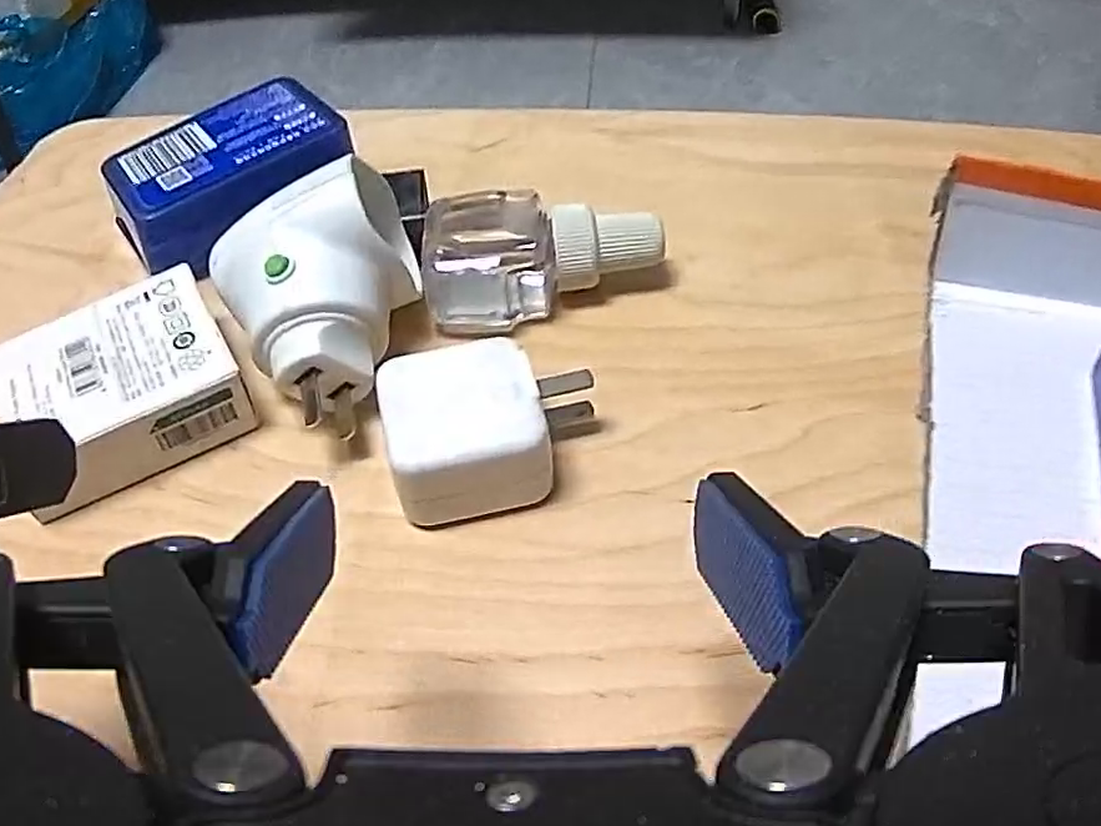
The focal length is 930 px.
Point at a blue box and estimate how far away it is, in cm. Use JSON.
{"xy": [210, 167], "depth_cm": 31.5}
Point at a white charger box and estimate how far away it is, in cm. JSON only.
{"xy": [141, 381], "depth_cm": 24.6}
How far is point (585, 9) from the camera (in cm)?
130.2
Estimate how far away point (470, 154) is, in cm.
36.5
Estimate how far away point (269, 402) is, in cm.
27.0
